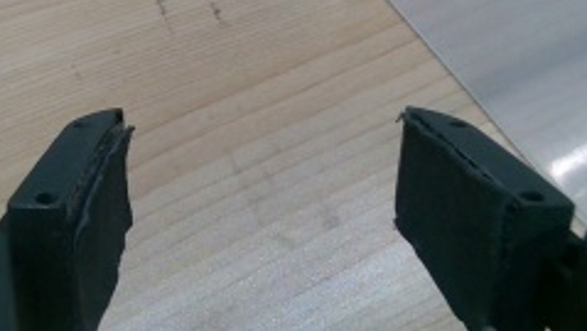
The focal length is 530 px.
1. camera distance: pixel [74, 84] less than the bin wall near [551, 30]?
no
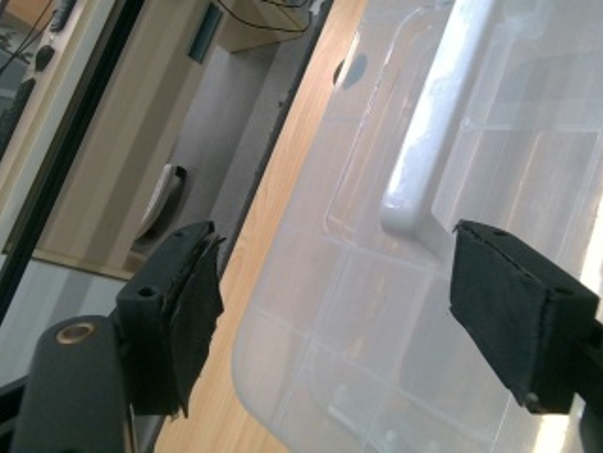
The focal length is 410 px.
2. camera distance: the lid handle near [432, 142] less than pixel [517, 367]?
no
